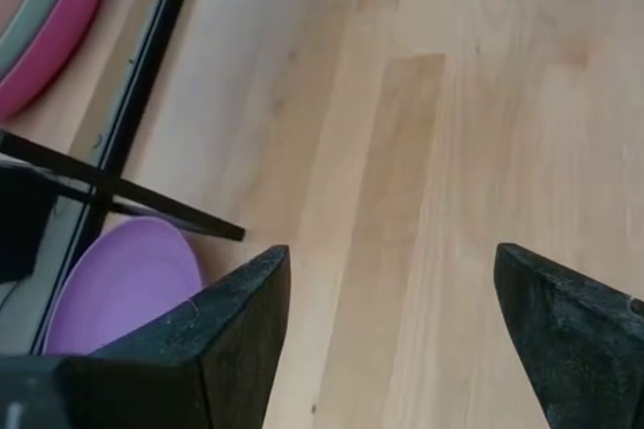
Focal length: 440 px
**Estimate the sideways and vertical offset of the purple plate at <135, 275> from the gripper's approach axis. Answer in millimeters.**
It's 213 millimeters to the left and 149 millimeters down.

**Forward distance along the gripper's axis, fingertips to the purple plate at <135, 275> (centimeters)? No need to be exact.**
25 centimeters from the fingertips.

